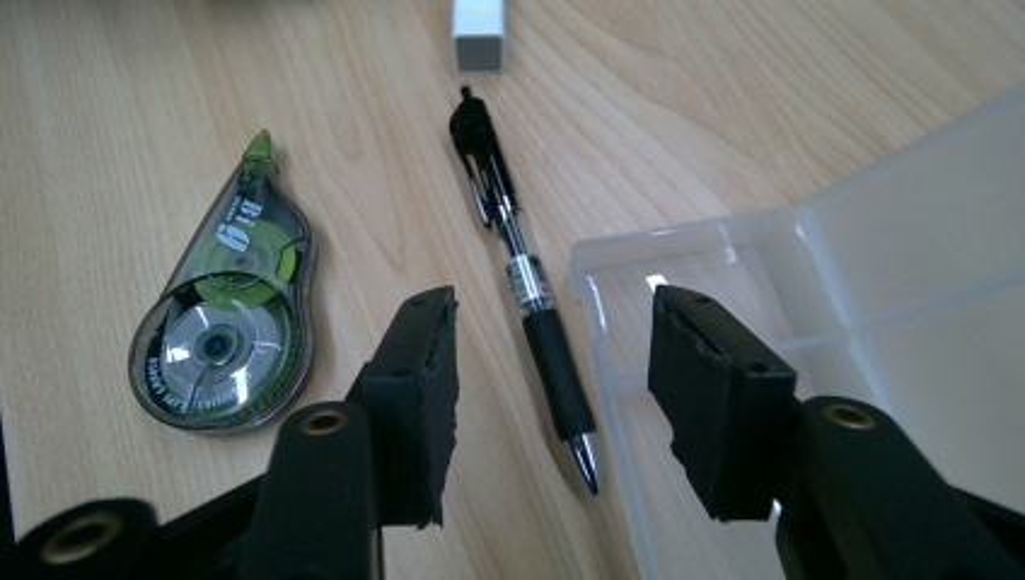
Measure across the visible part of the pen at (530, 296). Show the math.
Real size ≈ 13.7 cm
Opposite edges: (461, 104), (599, 488)
Size in pixels = √((599 − 461)² + (488 − 104)²) = 408 px
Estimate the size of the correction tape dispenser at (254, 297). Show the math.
Real size ≈ 7.0 cm
Opposite edges: (176, 427), (303, 219)
Size in pixels = √((303 − 176)² + (427 − 219)²) = 244 px
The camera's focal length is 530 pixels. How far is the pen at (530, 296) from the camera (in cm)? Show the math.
Depth = focal length × real size / size in pixels = 530 × 13.7 / 408 = 17.8 cm
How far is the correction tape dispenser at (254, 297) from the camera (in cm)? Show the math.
Depth = focal length × real size / size in pixels = 530 × 7.0 / 244 = 15.2 cm
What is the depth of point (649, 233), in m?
0.182
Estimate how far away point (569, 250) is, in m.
0.179
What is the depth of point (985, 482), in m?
0.153
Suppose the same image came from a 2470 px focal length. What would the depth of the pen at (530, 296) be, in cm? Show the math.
Depth = focal length × real size / size in pixels = 2470 × 13.7 / 408 = 82.9 cm
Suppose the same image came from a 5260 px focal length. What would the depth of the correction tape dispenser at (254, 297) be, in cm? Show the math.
Depth = focal length × real size / size in pixels = 5260 × 7.0 / 244 = 150.9 cm
